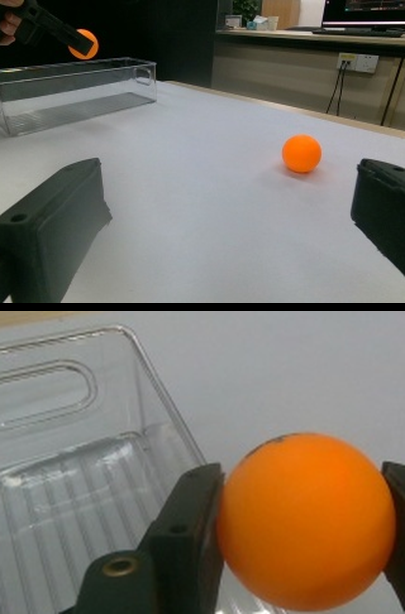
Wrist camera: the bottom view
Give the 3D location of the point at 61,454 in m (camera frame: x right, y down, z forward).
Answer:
(-0.076, -0.004, 0.239)

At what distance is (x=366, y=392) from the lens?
0.275m

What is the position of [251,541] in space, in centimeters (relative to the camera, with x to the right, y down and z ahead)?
(0.9, 1.4, 7.0)

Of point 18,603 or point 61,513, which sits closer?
point 18,603

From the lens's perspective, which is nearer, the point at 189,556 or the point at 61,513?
the point at 189,556

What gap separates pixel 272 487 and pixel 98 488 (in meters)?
0.173

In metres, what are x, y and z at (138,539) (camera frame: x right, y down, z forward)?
(-0.031, 0.039, 0.210)

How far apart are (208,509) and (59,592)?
14.1cm

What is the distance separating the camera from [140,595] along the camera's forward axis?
0.062 meters

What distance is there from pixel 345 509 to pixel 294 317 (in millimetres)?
287

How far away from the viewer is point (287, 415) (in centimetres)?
26.1

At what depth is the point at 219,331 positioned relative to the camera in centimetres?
30.5

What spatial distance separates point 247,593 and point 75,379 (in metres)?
0.131

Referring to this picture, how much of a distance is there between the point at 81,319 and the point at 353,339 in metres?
0.201

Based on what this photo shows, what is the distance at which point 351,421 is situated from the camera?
26.0 cm

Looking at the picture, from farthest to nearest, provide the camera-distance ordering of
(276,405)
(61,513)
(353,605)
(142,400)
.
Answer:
(276,405) > (142,400) > (61,513) > (353,605)

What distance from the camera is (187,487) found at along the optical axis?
0.091m

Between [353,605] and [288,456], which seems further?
[353,605]

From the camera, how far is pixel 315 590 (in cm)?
6.9

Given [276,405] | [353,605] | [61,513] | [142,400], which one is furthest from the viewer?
[276,405]

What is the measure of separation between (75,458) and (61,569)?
2.49 inches

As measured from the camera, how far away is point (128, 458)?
0.782 ft

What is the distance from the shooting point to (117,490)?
0.744 feet
